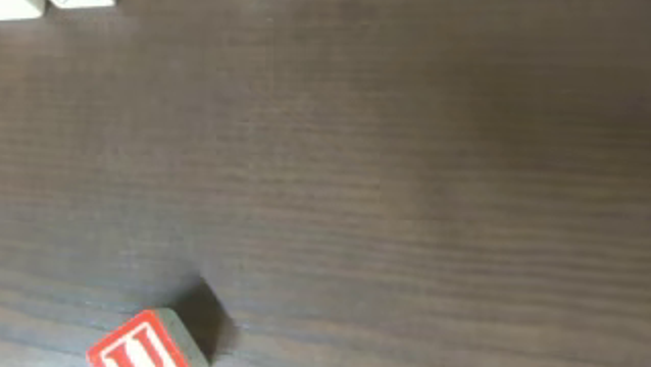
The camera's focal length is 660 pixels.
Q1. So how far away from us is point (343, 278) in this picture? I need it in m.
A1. About 0.265 meters

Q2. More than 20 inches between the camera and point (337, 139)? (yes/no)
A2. No

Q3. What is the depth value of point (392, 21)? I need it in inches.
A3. About 11.1 inches

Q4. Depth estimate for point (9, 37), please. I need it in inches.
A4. About 11.4 inches

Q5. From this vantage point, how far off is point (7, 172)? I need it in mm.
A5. About 279 millimeters

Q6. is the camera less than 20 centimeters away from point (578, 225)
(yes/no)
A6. No

